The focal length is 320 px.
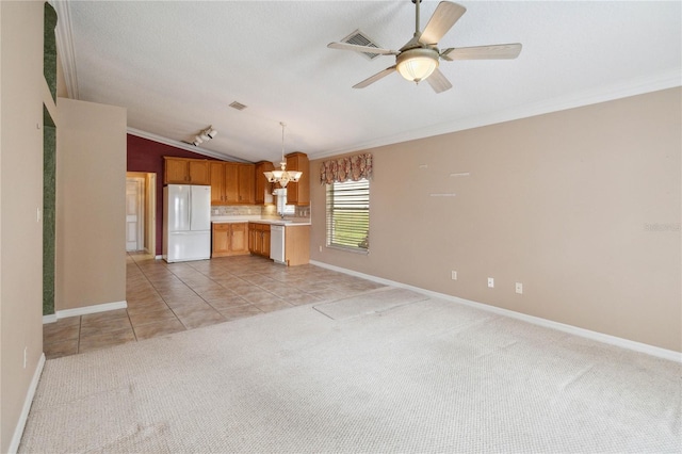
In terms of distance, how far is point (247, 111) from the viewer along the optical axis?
4992mm

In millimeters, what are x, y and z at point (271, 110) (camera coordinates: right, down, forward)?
(-1040, -1739, 4777)

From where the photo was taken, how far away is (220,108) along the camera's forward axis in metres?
5.07

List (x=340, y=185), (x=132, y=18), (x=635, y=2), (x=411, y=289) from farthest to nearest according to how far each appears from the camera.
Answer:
(x=340, y=185) > (x=411, y=289) > (x=132, y=18) > (x=635, y=2)

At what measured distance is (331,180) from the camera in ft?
21.0

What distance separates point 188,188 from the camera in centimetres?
736

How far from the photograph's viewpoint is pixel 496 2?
226cm

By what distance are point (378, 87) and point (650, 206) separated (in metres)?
2.83

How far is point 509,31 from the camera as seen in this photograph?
2.51 meters

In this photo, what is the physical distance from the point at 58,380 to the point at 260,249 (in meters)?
5.69

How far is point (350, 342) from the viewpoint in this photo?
119 inches

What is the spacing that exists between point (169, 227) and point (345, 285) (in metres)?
4.49

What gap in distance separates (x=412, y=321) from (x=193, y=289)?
3.31 m

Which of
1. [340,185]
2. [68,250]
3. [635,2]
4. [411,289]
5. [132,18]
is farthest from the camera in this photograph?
[340,185]

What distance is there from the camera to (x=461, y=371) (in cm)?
249

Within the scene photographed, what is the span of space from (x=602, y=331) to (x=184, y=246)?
7503 millimetres

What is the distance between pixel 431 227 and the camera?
4.61 m

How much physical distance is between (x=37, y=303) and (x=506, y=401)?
10.9ft

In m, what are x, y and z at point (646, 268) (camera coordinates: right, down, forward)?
(2.72, 0.37, 2.86)

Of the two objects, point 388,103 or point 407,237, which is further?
point 407,237

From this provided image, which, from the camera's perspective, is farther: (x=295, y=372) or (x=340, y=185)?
(x=340, y=185)

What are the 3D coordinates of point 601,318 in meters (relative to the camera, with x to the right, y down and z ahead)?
(2.53, 0.88, 3.11)

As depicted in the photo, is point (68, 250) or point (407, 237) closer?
point (68, 250)
